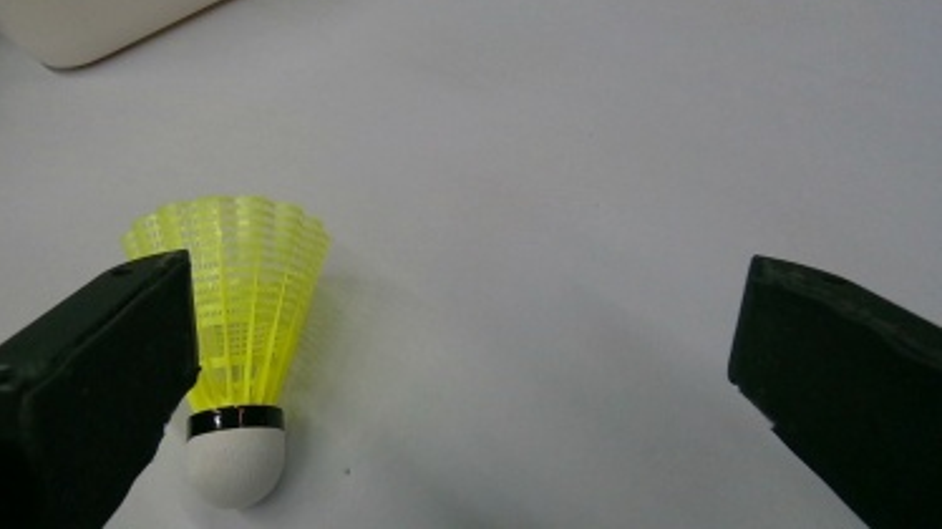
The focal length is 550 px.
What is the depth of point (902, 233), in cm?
18.4
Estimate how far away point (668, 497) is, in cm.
14.1
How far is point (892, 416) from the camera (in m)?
0.060
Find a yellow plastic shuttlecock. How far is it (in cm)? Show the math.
Position in the image: (258, 245)
Edge pixels: (213, 197), (284, 446)
Apparent span = sqrt((284 - 213)^2 + (446 - 197)^2) = 259 px
True span: about 7.4 cm
Distance from the camera = focal length * true span / apparent span = 550 * 7.4 / 259 = 15.7 cm
